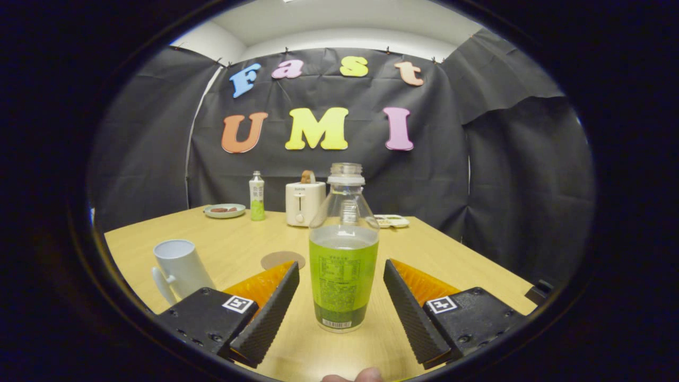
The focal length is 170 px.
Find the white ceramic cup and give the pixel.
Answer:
(179, 269)

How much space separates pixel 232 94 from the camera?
0.818 metres

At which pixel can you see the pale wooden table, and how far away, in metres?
(477, 266), 0.246 metres

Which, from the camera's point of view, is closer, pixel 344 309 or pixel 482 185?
pixel 344 309

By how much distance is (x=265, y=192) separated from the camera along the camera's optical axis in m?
0.870

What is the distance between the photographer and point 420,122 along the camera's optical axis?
0.813m

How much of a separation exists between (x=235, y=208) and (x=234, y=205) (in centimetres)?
6.0

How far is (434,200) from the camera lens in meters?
0.828

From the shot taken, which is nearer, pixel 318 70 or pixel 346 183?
pixel 346 183

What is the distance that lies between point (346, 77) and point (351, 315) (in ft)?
3.977

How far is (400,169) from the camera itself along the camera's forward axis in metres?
0.863

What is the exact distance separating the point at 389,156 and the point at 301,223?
591 millimetres

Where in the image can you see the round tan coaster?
(283, 259)

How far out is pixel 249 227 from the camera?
516mm

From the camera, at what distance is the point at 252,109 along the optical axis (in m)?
0.840

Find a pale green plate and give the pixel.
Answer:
(225,210)

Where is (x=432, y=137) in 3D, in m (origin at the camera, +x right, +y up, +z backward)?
(0.489, 0.365, -0.812)

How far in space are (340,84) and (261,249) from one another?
1.059m

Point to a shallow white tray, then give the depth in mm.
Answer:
(392, 220), 639 mm

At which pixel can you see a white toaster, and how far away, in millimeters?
[304, 203], 573 millimeters

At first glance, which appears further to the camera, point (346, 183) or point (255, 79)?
point (255, 79)

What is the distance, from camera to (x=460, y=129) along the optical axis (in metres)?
0.741

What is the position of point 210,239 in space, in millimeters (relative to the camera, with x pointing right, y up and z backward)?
(-389, -149, -362)
